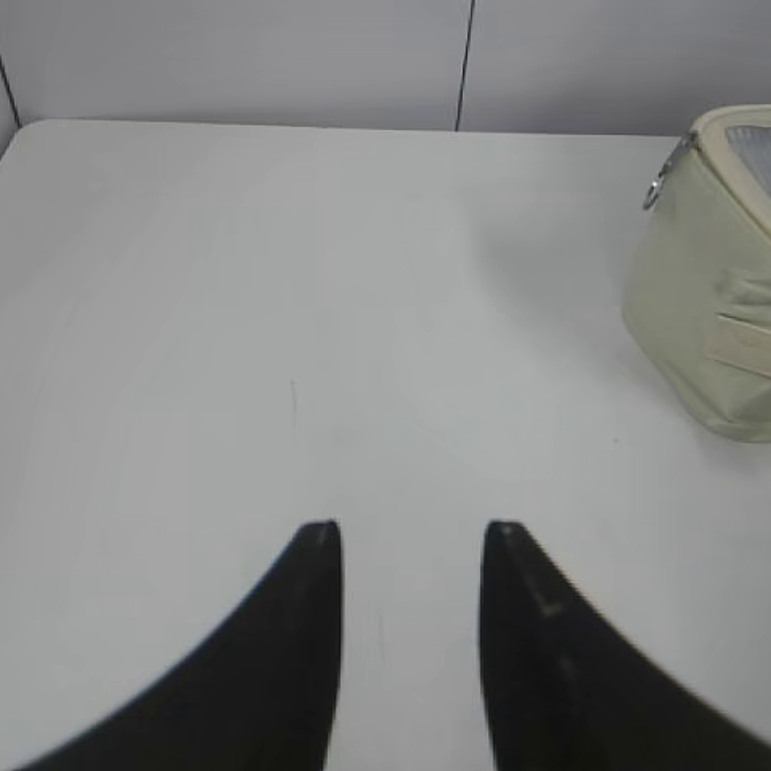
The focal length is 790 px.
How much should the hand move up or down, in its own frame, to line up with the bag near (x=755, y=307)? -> 4.7 cm down
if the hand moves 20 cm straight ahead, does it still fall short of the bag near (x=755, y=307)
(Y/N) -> Y
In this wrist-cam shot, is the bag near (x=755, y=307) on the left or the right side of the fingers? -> Right
